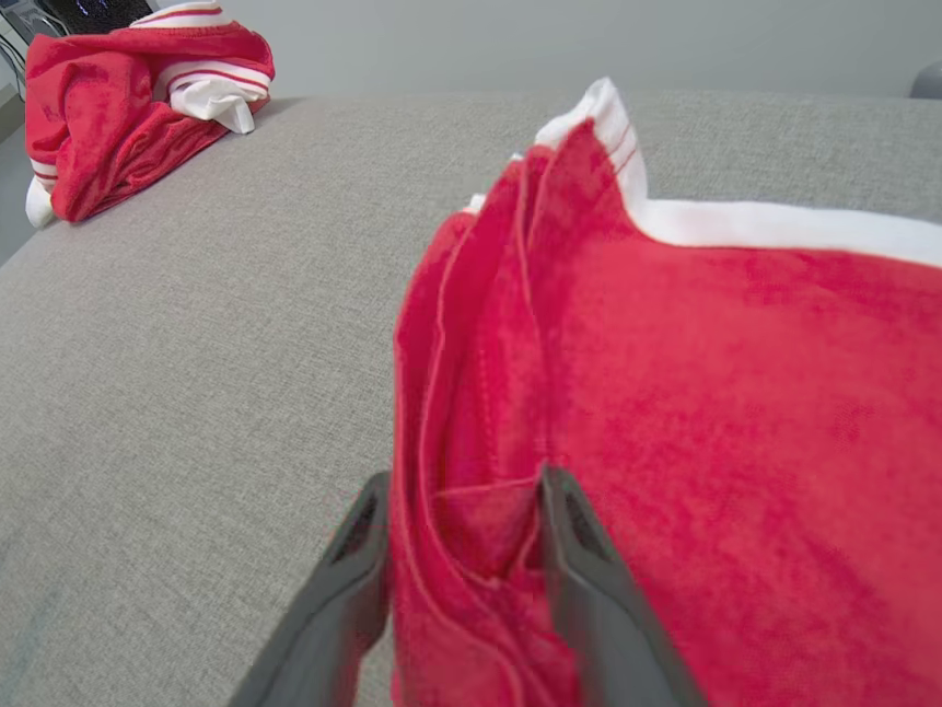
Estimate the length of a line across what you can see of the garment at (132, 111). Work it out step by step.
True size ≈ 17.2 cm
Edge pixels: (26, 136), (270, 80)
Apparent size = √((270 − 26)² + (136 − 80)²) = 250 px
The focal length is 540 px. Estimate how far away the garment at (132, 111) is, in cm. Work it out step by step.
Distance = focal length × true size ÷ apparent size = 540 × 17.2 ÷ 250 = 37.2 cm
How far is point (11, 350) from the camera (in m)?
0.287
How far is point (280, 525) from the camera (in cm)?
17.4
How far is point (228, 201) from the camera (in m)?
0.319
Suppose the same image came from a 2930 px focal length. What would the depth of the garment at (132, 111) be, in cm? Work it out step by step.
Distance = focal length × true size ÷ apparent size = 2930 × 17.2 ÷ 250 = 201.6 cm
